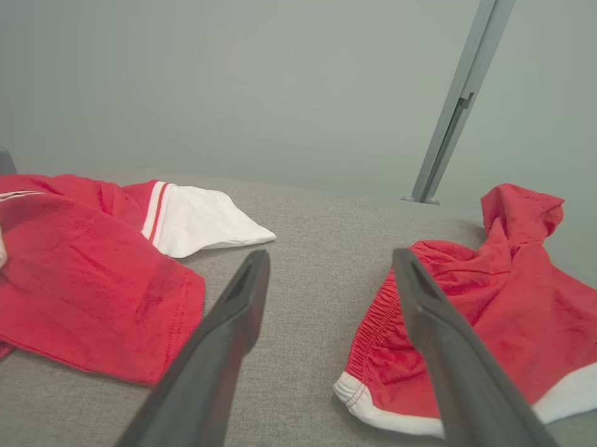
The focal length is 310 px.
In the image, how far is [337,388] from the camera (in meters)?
0.184

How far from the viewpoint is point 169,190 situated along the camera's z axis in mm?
343

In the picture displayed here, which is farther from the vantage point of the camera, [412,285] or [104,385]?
[104,385]

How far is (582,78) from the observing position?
1.915 ft

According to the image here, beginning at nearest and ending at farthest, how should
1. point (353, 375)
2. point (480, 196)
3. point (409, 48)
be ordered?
point (353, 375) → point (409, 48) → point (480, 196)

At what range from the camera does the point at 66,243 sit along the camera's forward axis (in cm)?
22.4

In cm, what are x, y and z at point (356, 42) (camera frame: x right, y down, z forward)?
(11.0, -34.5, 57.6)

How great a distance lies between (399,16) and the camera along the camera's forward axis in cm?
54.8

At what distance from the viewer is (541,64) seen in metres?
0.578

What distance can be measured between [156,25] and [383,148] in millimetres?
498

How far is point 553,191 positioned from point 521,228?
0.638 metres

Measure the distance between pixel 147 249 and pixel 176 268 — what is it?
26mm

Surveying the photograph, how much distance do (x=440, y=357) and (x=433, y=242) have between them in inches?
9.18

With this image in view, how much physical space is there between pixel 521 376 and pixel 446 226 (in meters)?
0.243

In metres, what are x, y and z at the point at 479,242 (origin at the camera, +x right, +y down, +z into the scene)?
(0.227, 0.025, 0.370)

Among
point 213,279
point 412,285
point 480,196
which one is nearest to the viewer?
point 412,285

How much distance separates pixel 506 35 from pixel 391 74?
240mm

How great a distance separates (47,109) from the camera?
26.25 inches

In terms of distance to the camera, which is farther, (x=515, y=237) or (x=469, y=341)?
(x=515, y=237)

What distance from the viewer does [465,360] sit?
6.0 cm

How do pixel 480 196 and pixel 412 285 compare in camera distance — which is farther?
pixel 480 196

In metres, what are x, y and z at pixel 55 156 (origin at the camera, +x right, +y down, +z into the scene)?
(-0.526, -0.146, 0.727)

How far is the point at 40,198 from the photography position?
235 millimetres
